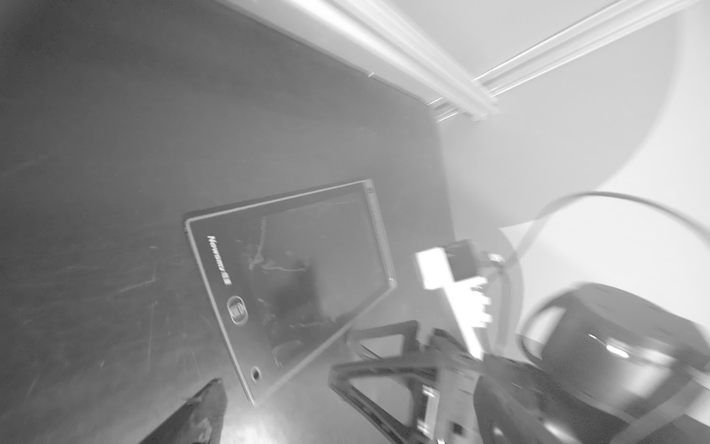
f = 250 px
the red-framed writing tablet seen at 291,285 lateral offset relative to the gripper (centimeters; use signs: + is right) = -5.4
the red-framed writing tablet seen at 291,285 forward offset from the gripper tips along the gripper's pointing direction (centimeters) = 12.3
